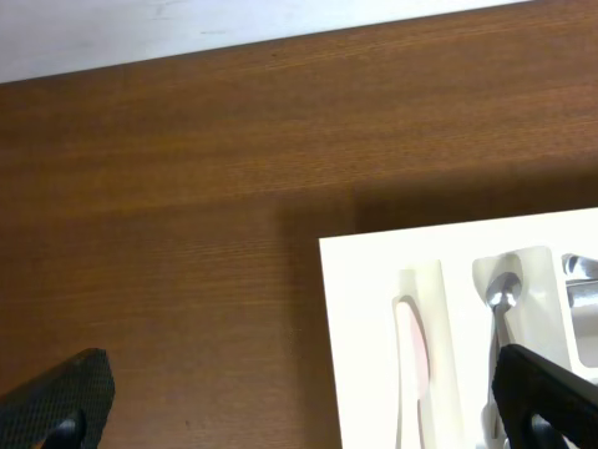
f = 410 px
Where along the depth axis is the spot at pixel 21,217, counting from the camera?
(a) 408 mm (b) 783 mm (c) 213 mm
a
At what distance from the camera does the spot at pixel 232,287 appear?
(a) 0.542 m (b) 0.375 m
b
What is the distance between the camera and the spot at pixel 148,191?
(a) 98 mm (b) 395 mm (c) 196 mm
b
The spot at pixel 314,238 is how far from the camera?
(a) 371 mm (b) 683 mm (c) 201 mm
a
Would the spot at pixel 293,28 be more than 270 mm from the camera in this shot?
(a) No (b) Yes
b
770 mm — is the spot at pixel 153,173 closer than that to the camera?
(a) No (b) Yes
b
